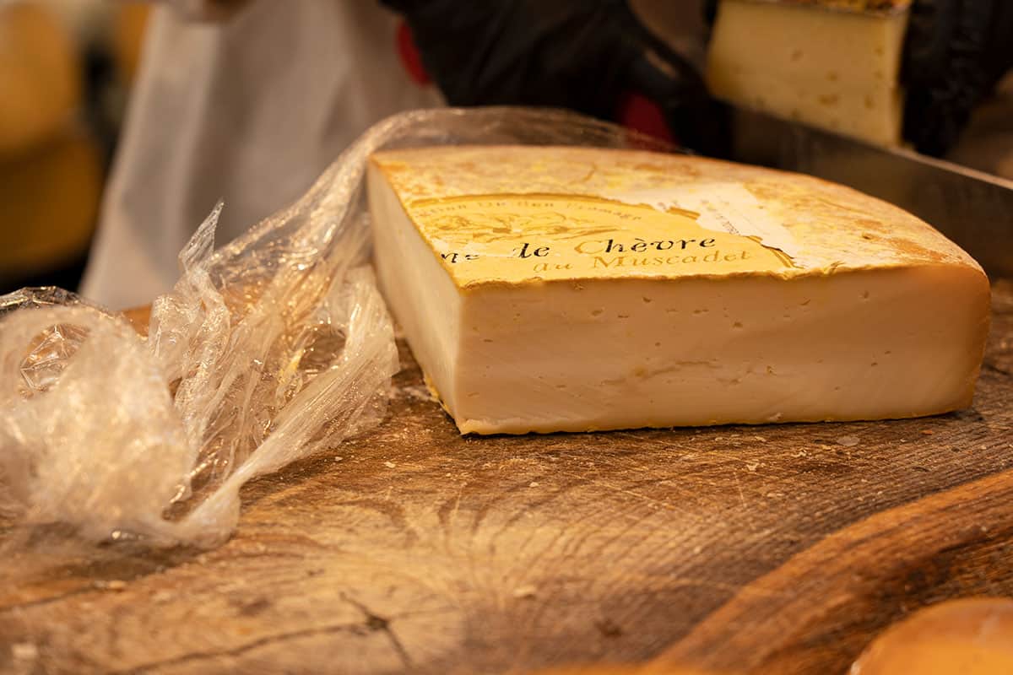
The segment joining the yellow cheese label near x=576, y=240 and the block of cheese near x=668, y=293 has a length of 38mm.
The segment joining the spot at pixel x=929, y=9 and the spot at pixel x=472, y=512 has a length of 305mm.
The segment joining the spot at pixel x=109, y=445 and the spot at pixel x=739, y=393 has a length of 196mm.
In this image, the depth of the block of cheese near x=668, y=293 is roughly 485mm.
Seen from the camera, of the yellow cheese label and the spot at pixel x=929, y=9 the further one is the spot at pixel x=929, y=9.
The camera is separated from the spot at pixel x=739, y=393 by 502mm.
